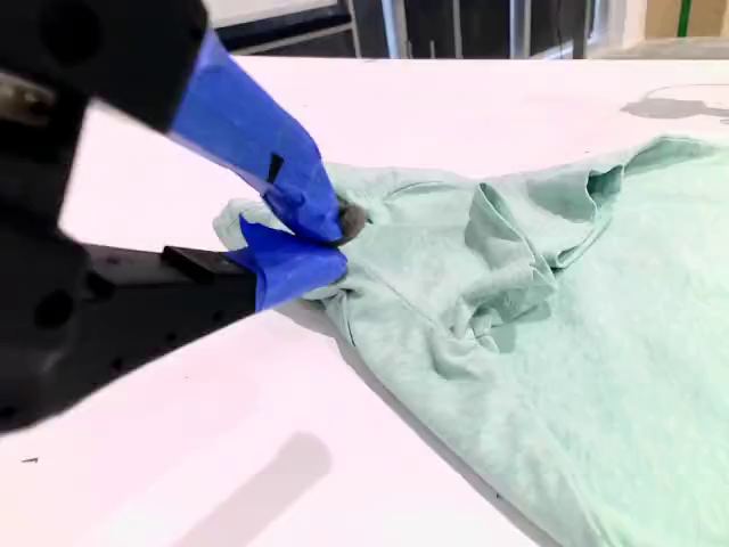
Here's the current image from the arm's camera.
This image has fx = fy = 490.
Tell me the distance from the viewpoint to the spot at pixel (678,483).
101 mm
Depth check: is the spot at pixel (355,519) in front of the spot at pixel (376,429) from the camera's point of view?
Yes
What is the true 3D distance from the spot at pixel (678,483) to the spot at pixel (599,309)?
61 mm
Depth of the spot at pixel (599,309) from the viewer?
152 mm
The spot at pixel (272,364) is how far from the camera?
160 mm
